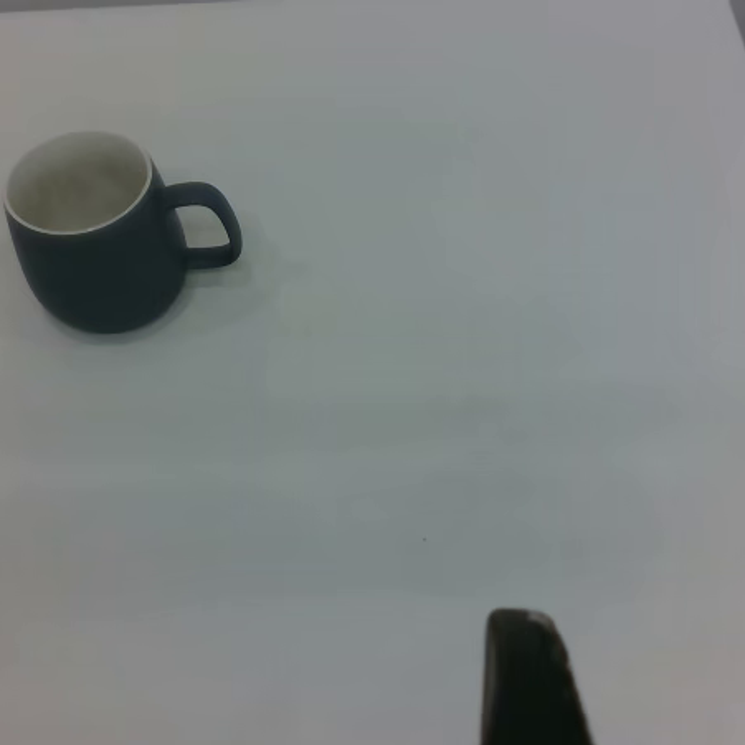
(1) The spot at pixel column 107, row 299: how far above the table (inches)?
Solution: Its height is 1.4 inches.
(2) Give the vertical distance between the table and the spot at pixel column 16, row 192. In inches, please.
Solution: Its height is 3.2 inches.
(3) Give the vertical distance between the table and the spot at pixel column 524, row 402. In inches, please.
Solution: Its height is 0.0 inches.
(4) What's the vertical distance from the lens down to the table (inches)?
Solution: It's 18.5 inches up.
